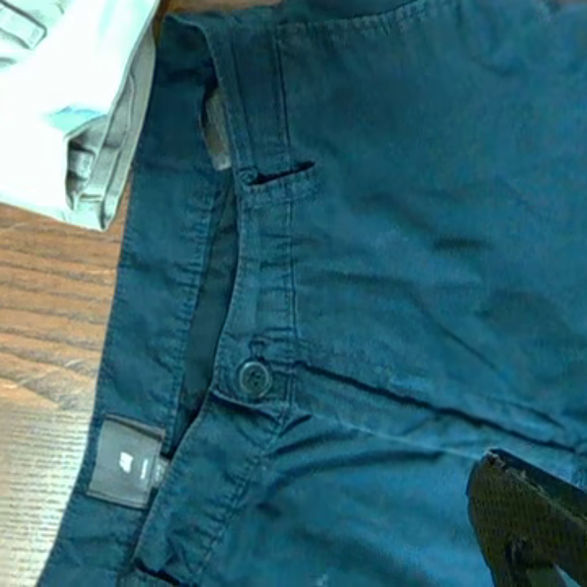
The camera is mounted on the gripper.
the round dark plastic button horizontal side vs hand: right
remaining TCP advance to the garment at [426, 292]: 6.5 inches
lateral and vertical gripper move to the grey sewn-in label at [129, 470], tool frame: left: 1.8 inches / down: 4.8 inches
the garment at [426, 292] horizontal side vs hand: right
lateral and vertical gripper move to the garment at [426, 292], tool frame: right: 4.0 inches / down: 1.7 inches
